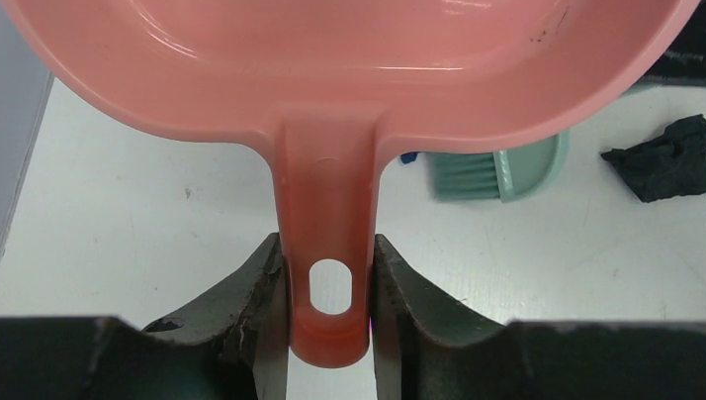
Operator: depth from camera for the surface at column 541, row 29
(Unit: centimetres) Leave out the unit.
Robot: 11.9
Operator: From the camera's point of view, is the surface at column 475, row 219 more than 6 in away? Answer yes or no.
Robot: yes
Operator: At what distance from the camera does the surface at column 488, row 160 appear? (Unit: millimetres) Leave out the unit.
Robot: 361
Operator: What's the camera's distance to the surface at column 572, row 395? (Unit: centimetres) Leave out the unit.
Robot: 3.2
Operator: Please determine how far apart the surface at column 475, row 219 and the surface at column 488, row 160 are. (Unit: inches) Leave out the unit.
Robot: 2.0
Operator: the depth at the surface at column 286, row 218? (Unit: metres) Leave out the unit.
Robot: 0.120
